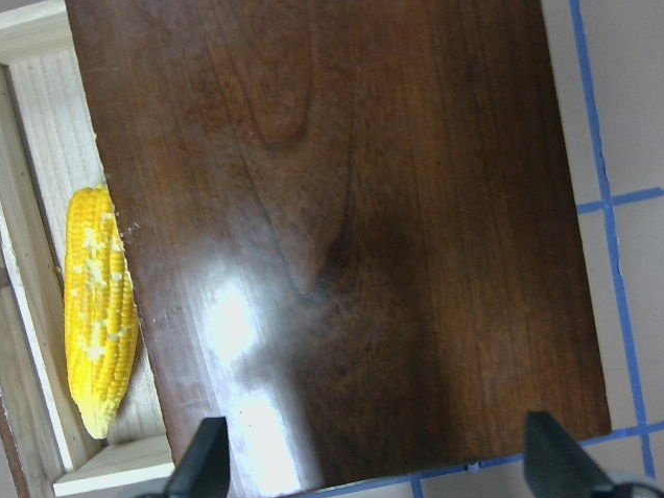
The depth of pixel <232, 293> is 28.1 cm.
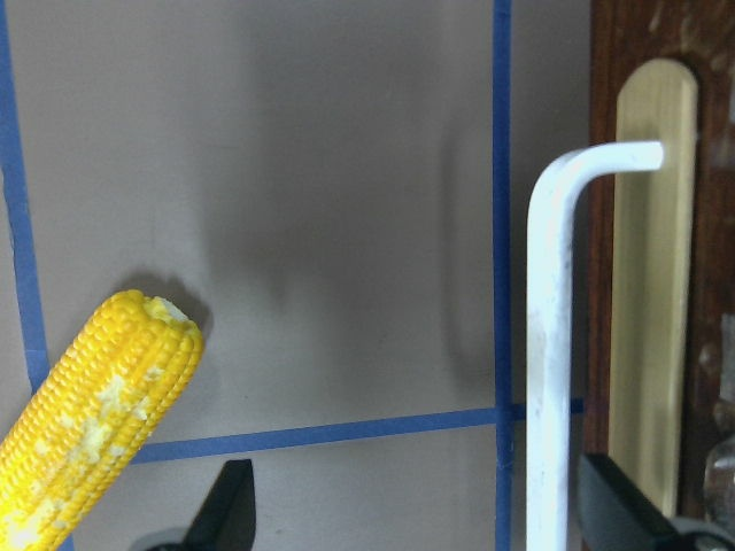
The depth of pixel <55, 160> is 25.0 cm.
